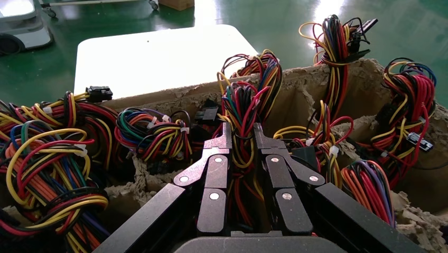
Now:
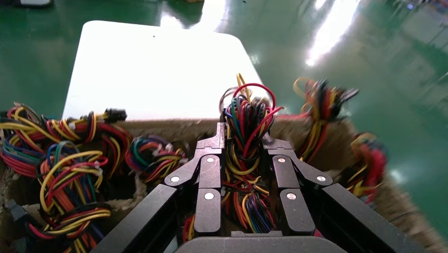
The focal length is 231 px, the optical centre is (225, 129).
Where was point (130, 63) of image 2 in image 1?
[128, 70]
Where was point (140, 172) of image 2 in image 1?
[135, 148]
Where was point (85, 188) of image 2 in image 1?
[70, 173]
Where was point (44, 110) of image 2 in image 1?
hidden
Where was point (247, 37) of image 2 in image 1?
[244, 28]
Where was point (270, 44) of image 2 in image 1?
[269, 32]
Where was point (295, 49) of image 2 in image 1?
[295, 32]
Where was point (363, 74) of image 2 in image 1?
[372, 41]
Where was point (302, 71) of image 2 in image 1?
[307, 52]
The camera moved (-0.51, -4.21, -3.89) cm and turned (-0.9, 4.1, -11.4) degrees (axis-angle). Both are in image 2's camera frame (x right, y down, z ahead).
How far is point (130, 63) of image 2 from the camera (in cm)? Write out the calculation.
Match in image 1: (128, 70)
Lens distortion: small
Corrected for the turn = (128, 70) rotated by (0.9, -4.1, 11.4) degrees = (122, 44)
Shift in y = 44 - 63 = -19 px
Pixels from centre = 44 - 129 = -85 px
Depth = (focal length * move down - pixels from centre * move ahead) / shift = (231 * (-4.21) - (-85) * (-3.89)) / (-19) = (-972.51 - 330.65) / (-19) = -1303.16 / (-19) = 68.6 cm
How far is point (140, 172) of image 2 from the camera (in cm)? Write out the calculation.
Match in image 1: (135, 148)
Lens distortion: small
Corrected for the turn = (135, 148) rotated by (0.9, -4.1, 11.4) degrees = (114, 125)
Shift in y = 125 - 172 = -47 px
Pixels from centre = 125 - 129 = -4 px
Depth = (focal length * move down - pixels from centre * move ahead) / shift = (231 * (-4.21) - (-4) * (-3.89)) / (-47) = (-972.51 - 15.56) / (-47) = -988.07 / (-47) = 21.0 cm
